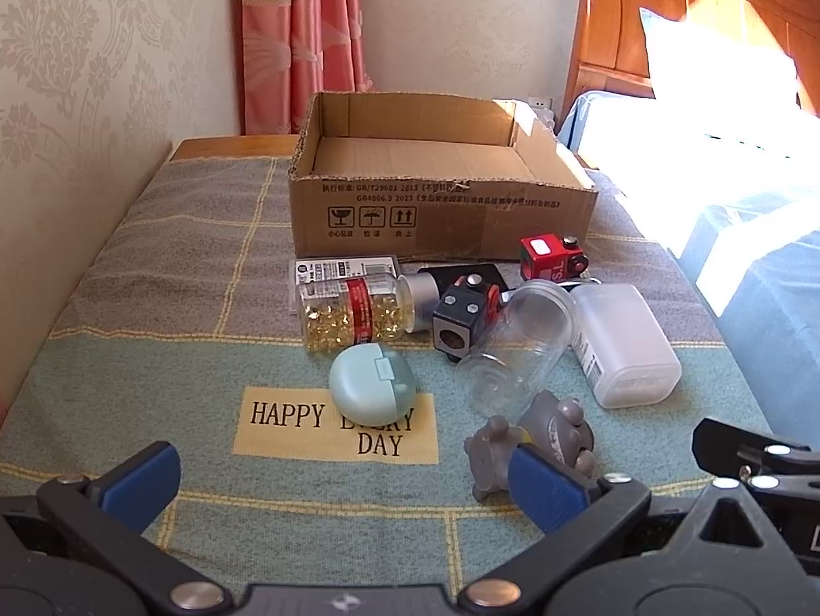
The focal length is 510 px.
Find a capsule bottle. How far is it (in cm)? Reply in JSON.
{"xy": [358, 310], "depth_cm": 31.9}
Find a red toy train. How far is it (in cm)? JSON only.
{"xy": [552, 259], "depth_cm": 35.1}
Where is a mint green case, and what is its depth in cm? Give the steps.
Location: (372, 384)
Opposite edges: (328, 385), (416, 385)
Size in pixels = 416 - 328 = 88 px
True size ≈ 5.3 cm
Depth = focal length * true size / size in pixels = 510 * 5.3 / 88 = 30.7 cm
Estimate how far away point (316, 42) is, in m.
0.93
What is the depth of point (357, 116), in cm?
56.6
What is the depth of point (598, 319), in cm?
31.2
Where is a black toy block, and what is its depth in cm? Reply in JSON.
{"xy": [460, 320], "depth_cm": 30.0}
